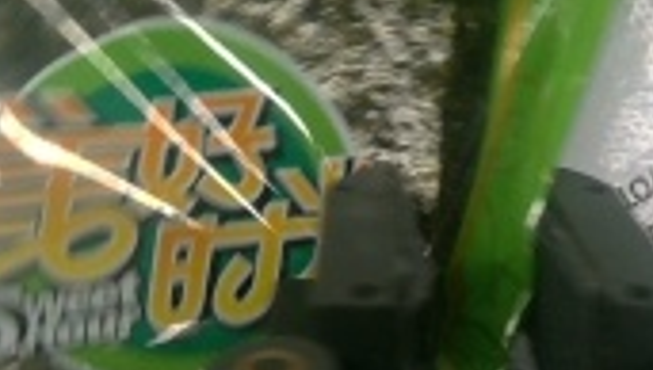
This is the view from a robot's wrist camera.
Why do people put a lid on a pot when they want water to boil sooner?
The lid keeps heat and steam from escaping, so the water warms up faster.

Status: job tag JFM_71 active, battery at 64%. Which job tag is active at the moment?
JFM_71

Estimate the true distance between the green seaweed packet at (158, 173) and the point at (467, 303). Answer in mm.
36

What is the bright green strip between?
The bright green strip is between the two dark gripper fingers.

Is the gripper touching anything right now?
One dark finger seems to be up against a shiny plastic package, with the package's green edge between the two fingers.

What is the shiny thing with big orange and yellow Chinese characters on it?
A plastic food packet

